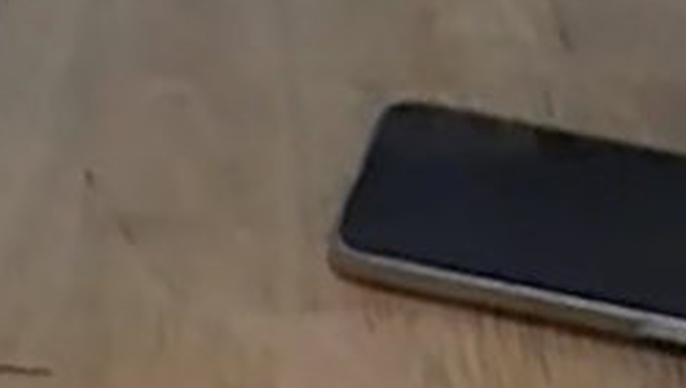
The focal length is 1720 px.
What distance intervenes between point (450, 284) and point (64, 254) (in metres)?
0.101

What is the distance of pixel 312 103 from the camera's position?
52.0cm

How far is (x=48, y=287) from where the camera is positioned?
44.0 cm

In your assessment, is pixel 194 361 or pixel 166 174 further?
pixel 166 174

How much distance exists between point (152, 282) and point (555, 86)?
0.154m

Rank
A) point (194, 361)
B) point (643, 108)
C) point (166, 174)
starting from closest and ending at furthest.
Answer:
point (194, 361)
point (166, 174)
point (643, 108)

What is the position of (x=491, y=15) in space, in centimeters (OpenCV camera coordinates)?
(4.9, -5.9, 57.1)

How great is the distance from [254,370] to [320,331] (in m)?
0.024

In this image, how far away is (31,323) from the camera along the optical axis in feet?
1.410

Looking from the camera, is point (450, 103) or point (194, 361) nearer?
point (194, 361)

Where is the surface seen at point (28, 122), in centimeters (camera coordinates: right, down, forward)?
(-9.3, -2.1, 51.3)

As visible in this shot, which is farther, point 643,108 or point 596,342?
point 643,108

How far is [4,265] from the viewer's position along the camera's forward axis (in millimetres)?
448

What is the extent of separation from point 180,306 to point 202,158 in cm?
6.8

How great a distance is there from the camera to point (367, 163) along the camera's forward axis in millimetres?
489

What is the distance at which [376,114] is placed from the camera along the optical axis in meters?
0.514

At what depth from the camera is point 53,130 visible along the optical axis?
0.505m

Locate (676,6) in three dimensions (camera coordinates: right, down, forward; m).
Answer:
(0.114, -0.064, 0.588)

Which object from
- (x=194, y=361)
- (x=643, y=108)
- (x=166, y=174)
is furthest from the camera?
(x=643, y=108)

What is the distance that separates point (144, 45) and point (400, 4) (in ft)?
0.290

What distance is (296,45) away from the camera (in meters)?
0.555

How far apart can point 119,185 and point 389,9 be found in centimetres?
13.7

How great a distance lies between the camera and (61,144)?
49.3cm
